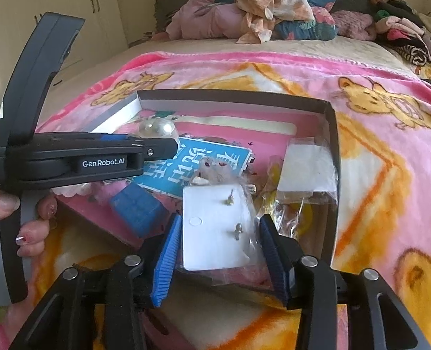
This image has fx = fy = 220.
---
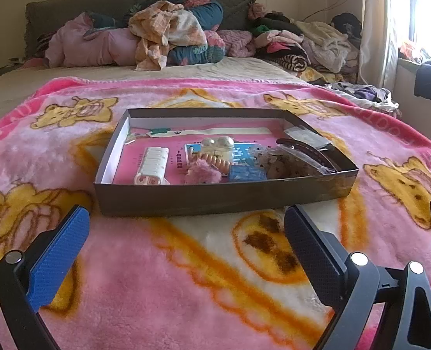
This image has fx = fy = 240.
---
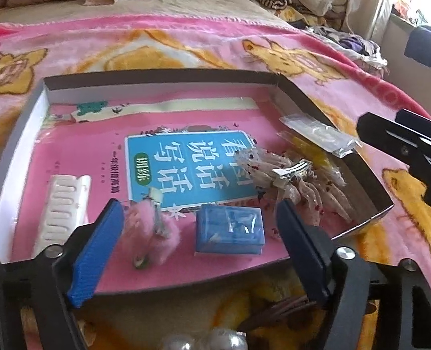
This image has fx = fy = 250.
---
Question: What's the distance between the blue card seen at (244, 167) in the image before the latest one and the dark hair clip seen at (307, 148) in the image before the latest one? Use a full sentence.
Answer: A string stretched from the blue card seen at (244, 167) in the image before the latest one to the dark hair clip seen at (307, 148) in the image before the latest one would measure 88 mm.

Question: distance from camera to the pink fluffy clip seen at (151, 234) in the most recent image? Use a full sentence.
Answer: Relative to the camera, the pink fluffy clip seen at (151, 234) in the most recent image sits at a depth of 135 mm.

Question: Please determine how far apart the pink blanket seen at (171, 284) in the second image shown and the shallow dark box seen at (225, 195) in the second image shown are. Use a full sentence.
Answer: Measured point to point, the pink blanket seen at (171, 284) in the second image shown and the shallow dark box seen at (225, 195) in the second image shown are 99 mm apart.

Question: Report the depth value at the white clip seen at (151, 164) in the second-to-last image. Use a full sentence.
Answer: Measured from the camera, the white clip seen at (151, 164) in the second-to-last image is 239 mm away.

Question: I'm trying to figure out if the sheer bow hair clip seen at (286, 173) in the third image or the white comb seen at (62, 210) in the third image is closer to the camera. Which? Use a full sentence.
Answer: Of the sheer bow hair clip seen at (286, 173) in the third image and the white comb seen at (62, 210) in the third image, the camera is closer to the white comb.

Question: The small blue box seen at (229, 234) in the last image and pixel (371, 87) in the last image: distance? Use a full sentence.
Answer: The segment joining the small blue box seen at (229, 234) in the last image and pixel (371, 87) in the last image has a length of 478 mm.

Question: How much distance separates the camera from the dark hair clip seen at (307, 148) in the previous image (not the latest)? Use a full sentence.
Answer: Along the camera's viewing axis, the dark hair clip seen at (307, 148) in the previous image (not the latest) is 290 mm out.

